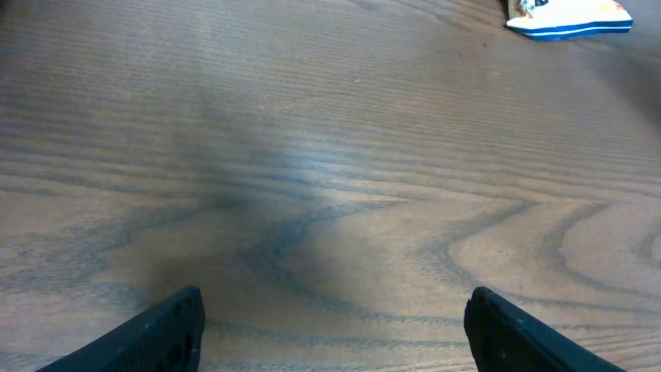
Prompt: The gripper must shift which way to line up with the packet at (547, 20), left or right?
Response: Right

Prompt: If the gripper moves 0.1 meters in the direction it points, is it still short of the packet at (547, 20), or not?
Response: Yes

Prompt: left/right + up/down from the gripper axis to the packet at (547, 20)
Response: Right by 0.219 meters, up by 0.076 meters

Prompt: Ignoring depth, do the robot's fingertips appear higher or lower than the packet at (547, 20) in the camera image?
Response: Lower

